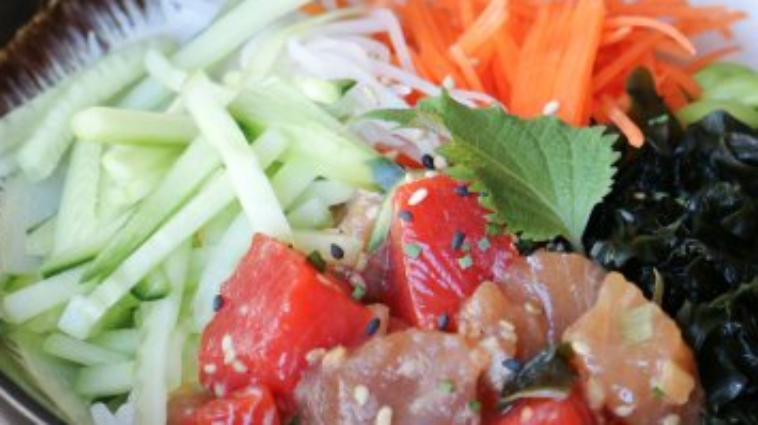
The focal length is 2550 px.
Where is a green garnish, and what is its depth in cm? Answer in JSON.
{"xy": [528, 165], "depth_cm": 44.2}
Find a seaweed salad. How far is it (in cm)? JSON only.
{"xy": [752, 312], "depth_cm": 43.1}
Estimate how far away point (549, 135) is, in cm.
44.6
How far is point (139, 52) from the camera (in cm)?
50.4
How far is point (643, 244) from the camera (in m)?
0.441
